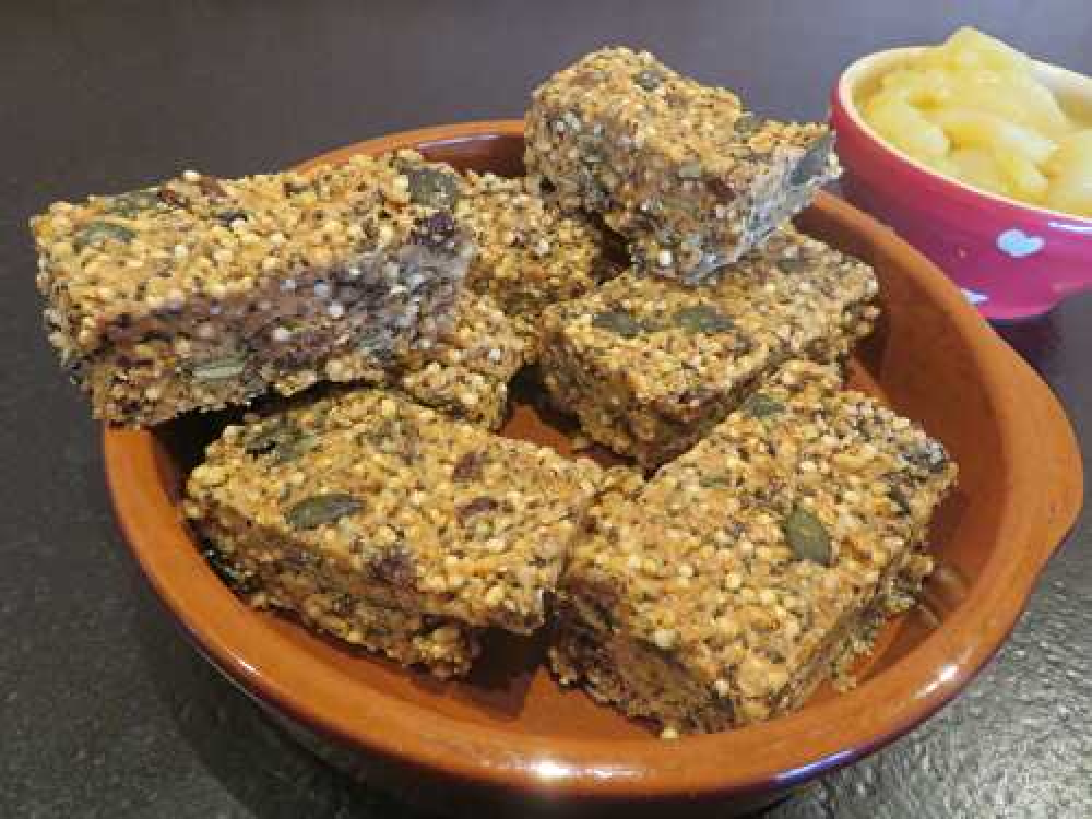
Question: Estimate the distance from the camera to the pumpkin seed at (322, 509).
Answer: Around 23.2cm.

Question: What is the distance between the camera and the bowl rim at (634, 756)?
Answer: Depth: 20.1cm.

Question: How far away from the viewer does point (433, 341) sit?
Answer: 26.1cm or so.

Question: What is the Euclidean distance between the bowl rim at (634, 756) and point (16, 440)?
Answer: Close to 14.6cm.

